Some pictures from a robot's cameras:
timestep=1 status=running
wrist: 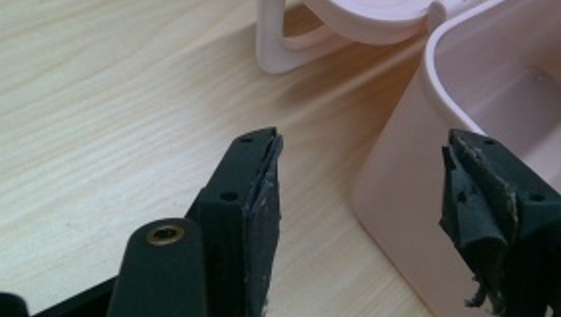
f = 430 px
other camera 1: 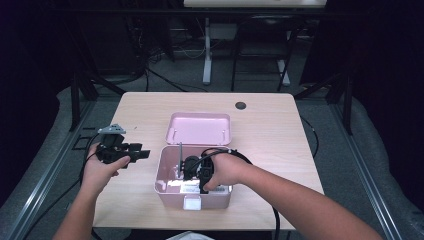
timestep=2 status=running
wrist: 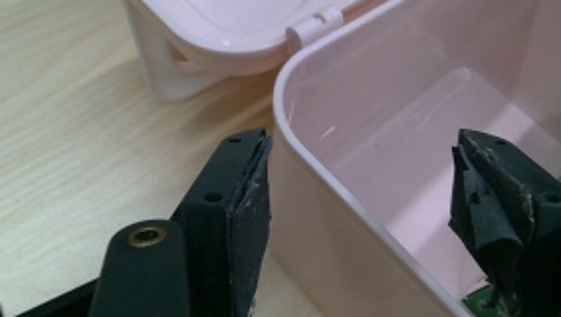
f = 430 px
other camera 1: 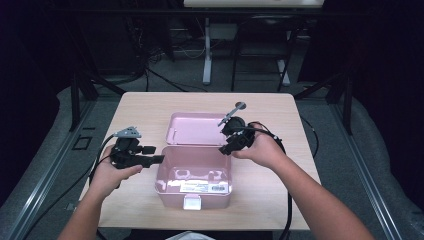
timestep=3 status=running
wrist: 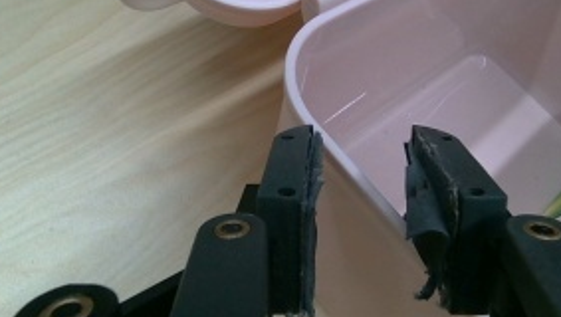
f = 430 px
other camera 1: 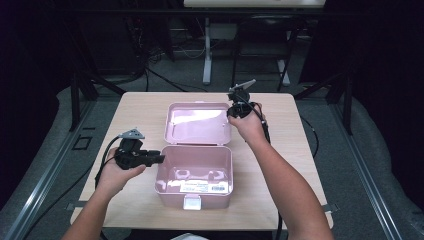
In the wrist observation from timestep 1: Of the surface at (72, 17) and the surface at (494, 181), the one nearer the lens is the surface at (494, 181).
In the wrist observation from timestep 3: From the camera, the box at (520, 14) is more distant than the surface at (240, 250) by 185 mm.
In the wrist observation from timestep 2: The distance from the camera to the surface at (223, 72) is 158 mm.
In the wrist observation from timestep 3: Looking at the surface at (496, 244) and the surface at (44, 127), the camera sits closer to the surface at (496, 244).
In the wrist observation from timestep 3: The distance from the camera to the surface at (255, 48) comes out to 270 mm.
